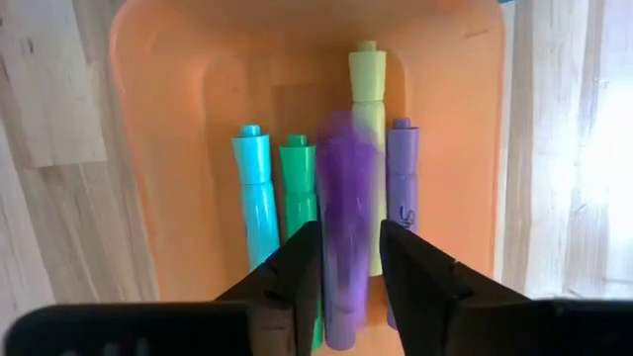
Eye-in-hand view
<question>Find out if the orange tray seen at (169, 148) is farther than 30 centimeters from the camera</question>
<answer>No</answer>
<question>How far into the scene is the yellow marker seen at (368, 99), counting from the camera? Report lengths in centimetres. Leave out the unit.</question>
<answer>15.9</answer>
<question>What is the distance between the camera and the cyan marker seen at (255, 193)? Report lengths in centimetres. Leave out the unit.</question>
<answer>16.4</answer>
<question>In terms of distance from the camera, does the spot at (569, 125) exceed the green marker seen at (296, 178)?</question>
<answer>Yes</answer>
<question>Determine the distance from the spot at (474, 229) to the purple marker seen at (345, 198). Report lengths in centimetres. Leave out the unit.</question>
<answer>9.2</answer>
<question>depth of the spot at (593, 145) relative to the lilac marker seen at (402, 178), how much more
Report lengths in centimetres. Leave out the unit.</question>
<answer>2.9</answer>
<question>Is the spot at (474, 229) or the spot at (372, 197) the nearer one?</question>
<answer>spot at (372, 197)</answer>
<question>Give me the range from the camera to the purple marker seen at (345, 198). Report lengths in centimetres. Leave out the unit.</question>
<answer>16.1</answer>
